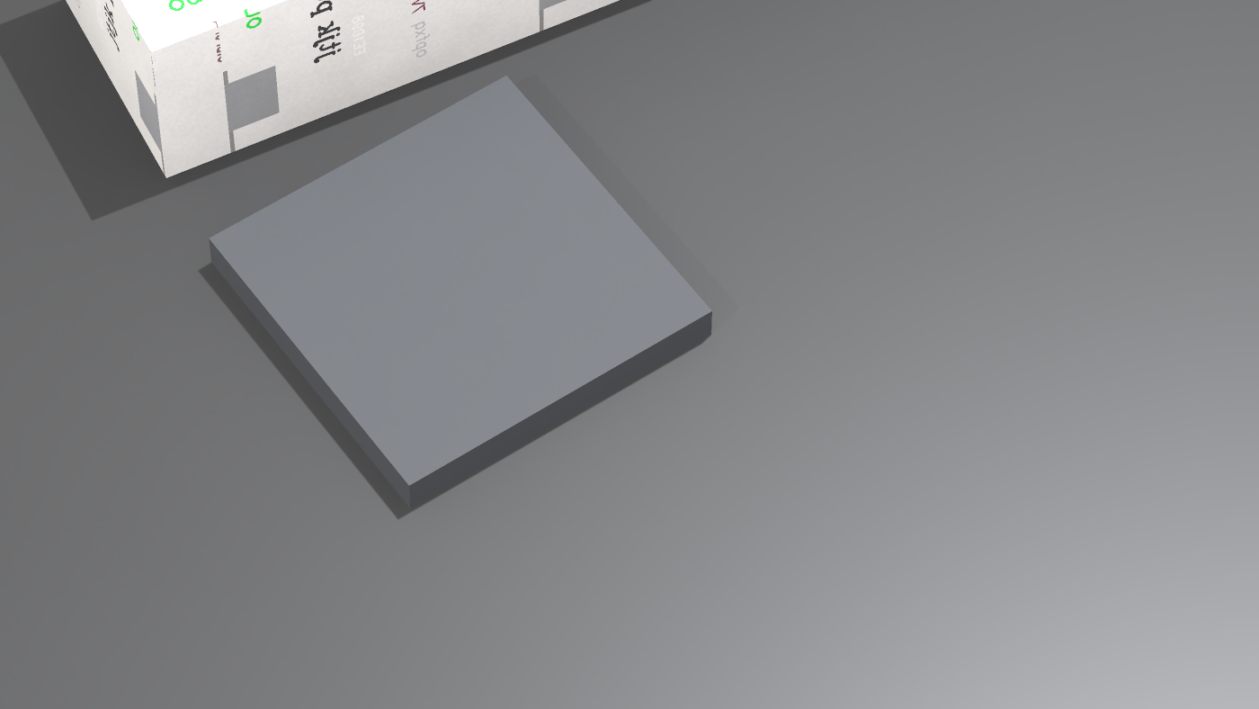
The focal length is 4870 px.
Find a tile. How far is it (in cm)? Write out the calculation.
Position in the image: (459, 290)
Opposite edges: (303, 376), (613, 198)
Size in pixels = √((613 - 303)² + (376 - 198)²) = 357 px
Real size ≈ 6.6 cm
Distance = focal length · real size / size in pixels = 4870 · 6.6 / 357 = 90.0 cm
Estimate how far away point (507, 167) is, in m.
0.888
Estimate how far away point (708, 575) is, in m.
0.847
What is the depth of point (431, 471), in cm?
85.0
